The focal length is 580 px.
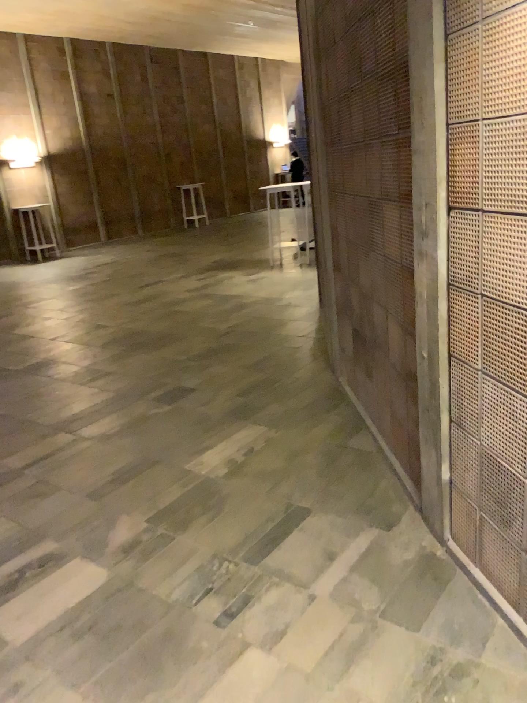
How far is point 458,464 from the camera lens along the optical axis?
6.71 feet

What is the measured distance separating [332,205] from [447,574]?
212 cm

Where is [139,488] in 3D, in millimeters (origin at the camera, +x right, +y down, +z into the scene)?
(-629, 746, 3002)

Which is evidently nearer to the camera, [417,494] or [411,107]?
[411,107]

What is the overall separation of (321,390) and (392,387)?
1.28 metres

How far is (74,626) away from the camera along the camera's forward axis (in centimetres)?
212

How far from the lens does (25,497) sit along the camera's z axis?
10.0 ft

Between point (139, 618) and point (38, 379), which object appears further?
point (38, 379)

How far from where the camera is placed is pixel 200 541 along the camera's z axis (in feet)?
8.30

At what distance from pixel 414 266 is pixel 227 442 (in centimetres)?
171

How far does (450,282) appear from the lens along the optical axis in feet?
6.28

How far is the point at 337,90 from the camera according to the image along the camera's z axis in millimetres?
3031

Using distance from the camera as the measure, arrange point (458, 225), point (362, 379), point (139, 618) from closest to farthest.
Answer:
point (458, 225) → point (139, 618) → point (362, 379)

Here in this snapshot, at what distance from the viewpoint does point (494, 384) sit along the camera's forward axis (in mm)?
1759

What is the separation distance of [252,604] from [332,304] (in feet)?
6.81

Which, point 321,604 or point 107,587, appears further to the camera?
point 107,587

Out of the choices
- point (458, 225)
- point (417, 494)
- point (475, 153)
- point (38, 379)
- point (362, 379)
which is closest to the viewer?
point (475, 153)

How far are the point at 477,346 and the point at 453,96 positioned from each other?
761 mm

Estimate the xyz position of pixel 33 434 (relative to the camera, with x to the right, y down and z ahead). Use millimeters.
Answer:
(-1513, 594, 3848)

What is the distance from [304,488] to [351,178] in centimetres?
157

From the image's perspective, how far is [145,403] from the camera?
13.5ft

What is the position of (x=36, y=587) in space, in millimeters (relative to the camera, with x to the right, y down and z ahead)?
(-911, 980, 2346)

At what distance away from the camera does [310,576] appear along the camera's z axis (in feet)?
7.32
